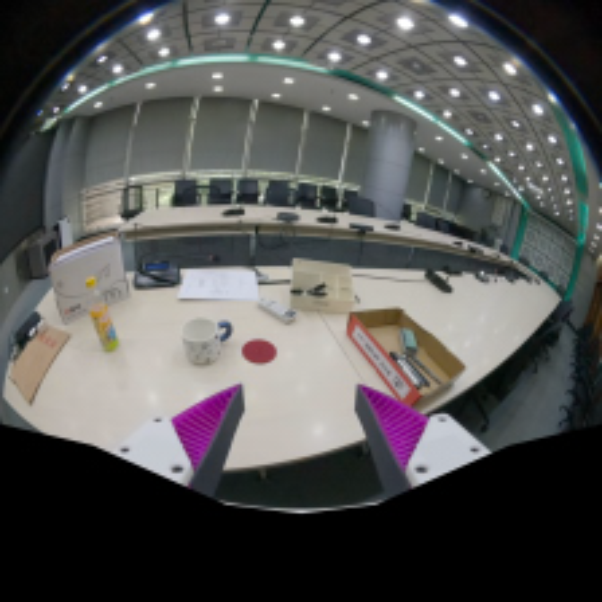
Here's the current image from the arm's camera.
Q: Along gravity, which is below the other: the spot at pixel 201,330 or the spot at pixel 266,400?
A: The spot at pixel 266,400 is lower.
